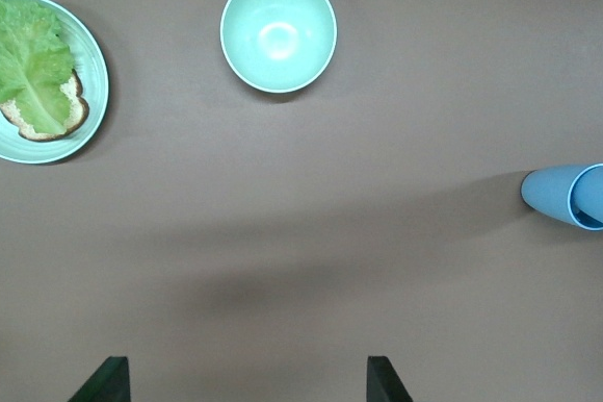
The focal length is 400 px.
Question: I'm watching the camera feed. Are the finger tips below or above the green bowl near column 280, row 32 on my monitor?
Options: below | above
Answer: below

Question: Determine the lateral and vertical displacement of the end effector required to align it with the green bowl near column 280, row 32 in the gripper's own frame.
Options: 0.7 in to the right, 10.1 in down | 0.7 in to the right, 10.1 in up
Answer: 0.7 in to the right, 10.1 in up

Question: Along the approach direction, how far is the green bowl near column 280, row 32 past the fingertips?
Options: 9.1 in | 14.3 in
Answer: 14.3 in

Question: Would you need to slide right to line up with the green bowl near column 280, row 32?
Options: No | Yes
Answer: Yes

